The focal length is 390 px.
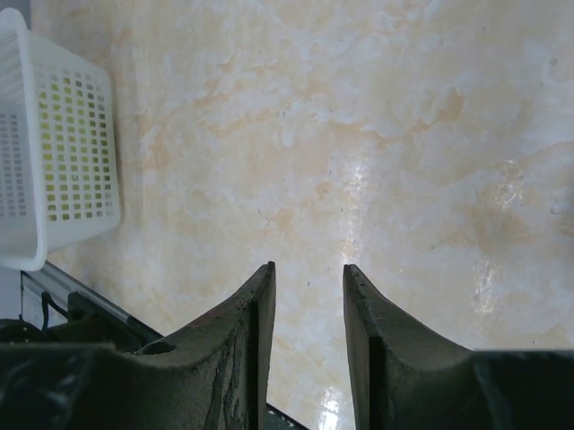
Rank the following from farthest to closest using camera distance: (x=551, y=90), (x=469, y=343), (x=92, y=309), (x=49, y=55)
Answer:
(x=92, y=309) → (x=49, y=55) → (x=469, y=343) → (x=551, y=90)

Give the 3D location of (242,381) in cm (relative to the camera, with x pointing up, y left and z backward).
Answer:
(-3.4, 0.9, -7.9)

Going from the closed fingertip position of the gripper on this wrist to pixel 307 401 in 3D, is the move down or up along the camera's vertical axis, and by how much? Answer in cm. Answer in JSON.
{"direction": "down", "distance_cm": 14.1}

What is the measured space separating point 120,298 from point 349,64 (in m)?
0.423

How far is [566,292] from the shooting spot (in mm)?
204

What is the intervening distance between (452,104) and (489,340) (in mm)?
151

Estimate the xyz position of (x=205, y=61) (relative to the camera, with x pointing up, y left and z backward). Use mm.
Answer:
(149, 78, -384)

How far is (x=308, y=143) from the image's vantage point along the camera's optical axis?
12.29 inches

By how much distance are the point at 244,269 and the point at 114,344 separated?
0.879 ft

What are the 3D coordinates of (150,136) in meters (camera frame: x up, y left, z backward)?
(0.089, 0.154, -0.453)

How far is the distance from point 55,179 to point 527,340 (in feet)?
1.432

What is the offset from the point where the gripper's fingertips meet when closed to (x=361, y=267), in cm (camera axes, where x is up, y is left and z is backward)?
(-1.8, -4.8, -14.0)

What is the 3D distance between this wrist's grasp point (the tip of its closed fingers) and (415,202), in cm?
13.8

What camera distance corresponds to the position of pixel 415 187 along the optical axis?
25.7cm

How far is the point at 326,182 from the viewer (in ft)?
0.997

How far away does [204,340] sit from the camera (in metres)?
0.078

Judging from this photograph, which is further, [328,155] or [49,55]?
[49,55]

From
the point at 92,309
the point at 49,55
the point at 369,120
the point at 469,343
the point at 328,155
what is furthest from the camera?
the point at 92,309

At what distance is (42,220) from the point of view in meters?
0.396

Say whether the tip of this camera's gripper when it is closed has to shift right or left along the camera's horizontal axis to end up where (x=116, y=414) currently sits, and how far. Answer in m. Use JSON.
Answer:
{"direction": "left", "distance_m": 0.025}

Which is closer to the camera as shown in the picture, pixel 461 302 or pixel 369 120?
pixel 461 302

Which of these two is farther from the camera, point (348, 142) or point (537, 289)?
point (348, 142)

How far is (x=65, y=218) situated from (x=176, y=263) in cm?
12.2

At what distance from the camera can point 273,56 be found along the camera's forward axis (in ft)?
1.076

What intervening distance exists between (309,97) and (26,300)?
0.710m

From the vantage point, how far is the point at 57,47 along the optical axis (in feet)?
1.372

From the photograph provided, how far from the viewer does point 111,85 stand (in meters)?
0.498
